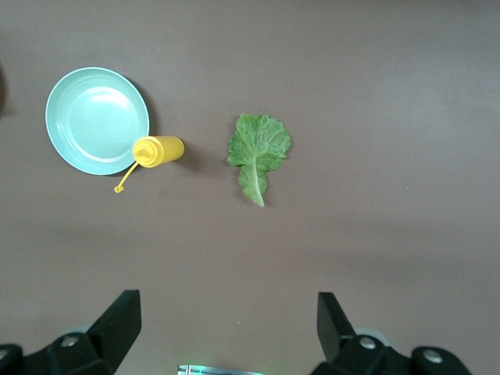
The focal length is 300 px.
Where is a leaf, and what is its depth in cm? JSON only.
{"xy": [261, 142], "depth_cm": 57.2}
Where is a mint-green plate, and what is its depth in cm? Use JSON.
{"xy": [96, 111], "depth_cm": 57.8}
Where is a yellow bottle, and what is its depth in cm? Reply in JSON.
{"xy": [151, 151], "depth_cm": 44.4}
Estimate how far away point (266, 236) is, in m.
0.620
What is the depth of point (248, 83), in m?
0.567
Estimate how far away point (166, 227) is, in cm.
62.5
